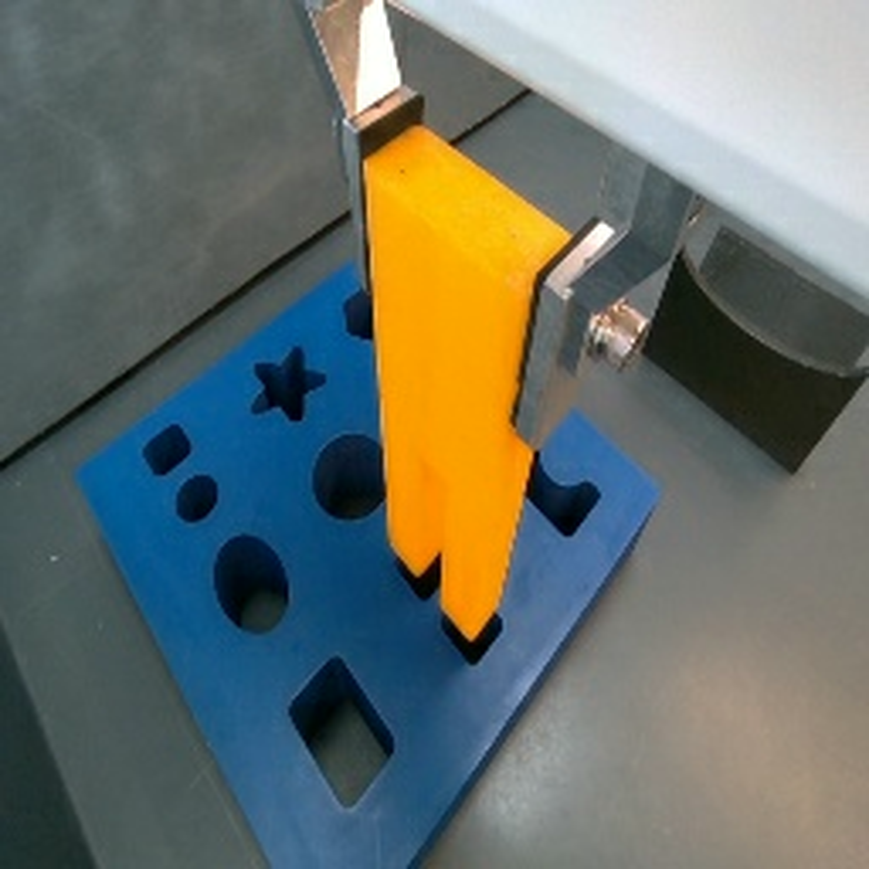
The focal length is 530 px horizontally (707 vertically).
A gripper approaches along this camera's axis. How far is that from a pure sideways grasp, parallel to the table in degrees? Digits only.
52
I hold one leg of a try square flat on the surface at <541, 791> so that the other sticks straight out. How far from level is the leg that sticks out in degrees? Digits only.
90
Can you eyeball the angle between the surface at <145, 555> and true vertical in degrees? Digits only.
90
